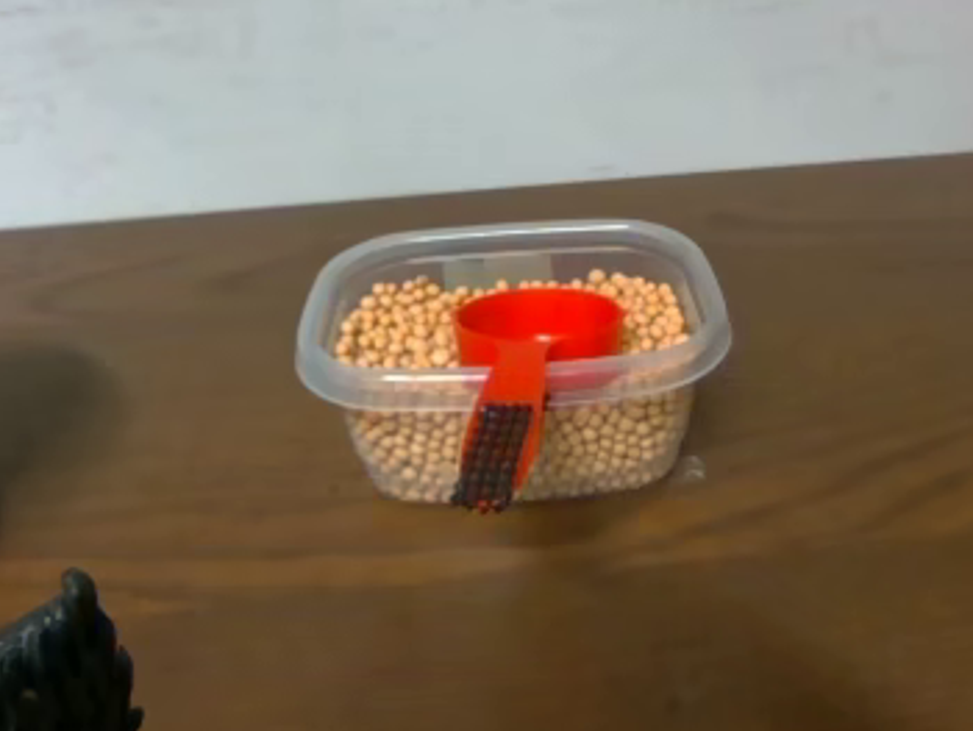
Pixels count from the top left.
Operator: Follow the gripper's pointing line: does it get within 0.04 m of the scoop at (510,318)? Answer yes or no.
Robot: No.
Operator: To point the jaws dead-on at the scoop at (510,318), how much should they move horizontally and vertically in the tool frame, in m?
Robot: It's 0.014 m left and 0.074 m down.
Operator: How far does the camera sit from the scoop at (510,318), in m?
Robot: Maybe 0.360 m.
